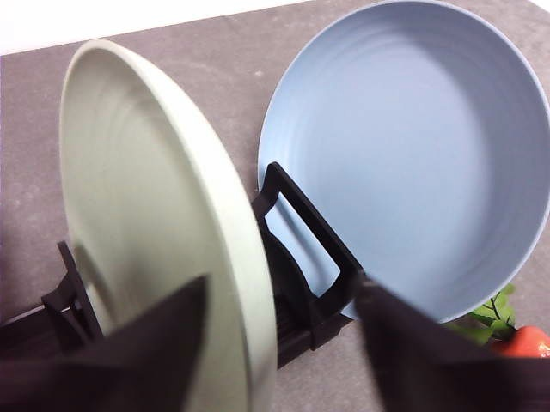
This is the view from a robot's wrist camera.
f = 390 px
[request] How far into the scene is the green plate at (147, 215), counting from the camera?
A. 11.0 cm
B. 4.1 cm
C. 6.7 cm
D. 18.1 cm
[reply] D. 18.1 cm
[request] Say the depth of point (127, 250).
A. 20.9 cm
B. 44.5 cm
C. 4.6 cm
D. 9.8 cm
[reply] A. 20.9 cm
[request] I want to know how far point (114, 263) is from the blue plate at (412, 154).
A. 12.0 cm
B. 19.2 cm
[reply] B. 19.2 cm
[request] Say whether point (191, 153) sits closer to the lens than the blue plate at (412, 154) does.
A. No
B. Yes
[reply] B. Yes
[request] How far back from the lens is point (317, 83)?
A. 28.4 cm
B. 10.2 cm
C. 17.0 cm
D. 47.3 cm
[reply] A. 28.4 cm
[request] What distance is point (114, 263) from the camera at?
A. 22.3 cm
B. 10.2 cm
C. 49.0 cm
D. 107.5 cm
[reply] A. 22.3 cm
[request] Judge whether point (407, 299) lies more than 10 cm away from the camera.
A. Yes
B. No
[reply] A. Yes
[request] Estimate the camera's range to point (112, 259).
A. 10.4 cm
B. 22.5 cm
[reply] B. 22.5 cm
